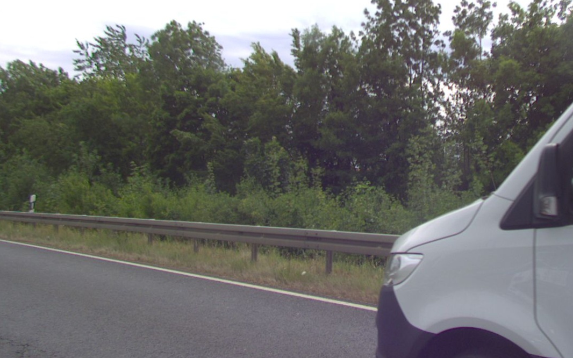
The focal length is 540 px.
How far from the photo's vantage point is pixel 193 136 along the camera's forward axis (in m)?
27.4

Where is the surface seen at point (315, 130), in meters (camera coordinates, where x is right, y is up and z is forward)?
(1.34, 2.14, 24.35)

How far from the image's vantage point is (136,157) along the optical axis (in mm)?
39082

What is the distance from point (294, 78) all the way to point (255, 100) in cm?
217

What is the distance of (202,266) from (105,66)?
108ft

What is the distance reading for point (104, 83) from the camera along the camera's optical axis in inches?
1295

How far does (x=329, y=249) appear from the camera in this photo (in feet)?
26.8

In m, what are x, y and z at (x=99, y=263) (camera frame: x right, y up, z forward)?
(-3.67, -1.64, 11.27)

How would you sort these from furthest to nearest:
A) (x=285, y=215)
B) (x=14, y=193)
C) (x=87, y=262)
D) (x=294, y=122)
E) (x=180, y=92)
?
(x=180, y=92), (x=14, y=193), (x=294, y=122), (x=285, y=215), (x=87, y=262)

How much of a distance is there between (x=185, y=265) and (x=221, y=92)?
1793 cm

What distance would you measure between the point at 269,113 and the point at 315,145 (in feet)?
9.37

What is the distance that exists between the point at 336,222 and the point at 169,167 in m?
17.0

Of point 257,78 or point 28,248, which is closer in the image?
point 28,248

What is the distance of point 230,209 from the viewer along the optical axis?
1465 cm

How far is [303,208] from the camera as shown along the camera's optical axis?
12.4m

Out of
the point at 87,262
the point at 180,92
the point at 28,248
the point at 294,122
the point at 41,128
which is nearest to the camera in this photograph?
the point at 87,262

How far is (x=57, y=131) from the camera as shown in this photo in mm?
34332

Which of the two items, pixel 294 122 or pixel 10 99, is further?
pixel 10 99

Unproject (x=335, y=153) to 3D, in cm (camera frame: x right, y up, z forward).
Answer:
(186, 93, 2026)

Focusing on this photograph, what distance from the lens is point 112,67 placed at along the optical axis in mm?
37004

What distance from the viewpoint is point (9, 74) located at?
46.9m

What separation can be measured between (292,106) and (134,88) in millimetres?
15051

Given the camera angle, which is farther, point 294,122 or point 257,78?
point 257,78
